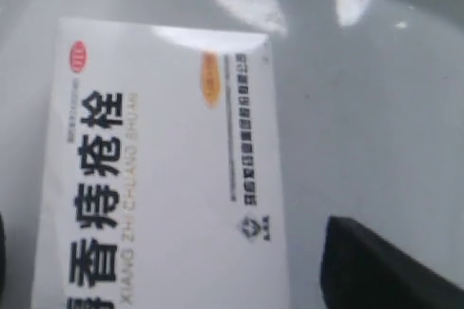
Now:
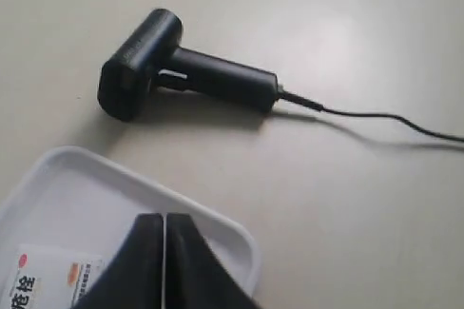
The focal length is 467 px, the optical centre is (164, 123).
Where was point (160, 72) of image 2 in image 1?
out of view
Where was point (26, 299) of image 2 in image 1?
[114, 145]
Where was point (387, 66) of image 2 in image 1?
out of view
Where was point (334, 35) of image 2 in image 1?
out of view
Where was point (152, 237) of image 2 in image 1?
on the gripper
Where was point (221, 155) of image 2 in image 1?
out of view
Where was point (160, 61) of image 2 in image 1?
out of view
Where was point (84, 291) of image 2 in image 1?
[248, 114]
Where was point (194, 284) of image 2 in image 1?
on the gripper
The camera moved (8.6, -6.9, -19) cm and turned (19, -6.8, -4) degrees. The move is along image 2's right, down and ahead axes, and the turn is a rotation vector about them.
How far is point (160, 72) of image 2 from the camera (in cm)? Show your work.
Same point in image 1: out of view, so can't triangulate
Depth ≈ 43.4 cm
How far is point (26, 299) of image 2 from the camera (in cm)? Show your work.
Same point in image 1: (114, 145)
Lens distortion: small
With the camera's turn undone = (114, 145) rotated by (-19, 6.8, 4) degrees = (161, 306)
Disparity in x = 161 − 26 = 135 px
Pixels from centre = 161 − 164 = -3 px
Depth = (focal length × move right − pixels from centre × move ahead) / disparity = (467 × 8.6 − (-3) × (-19)) / 135 = (4016.2 − 57) / 135 = 3959.2 / 135 = 29.3 cm
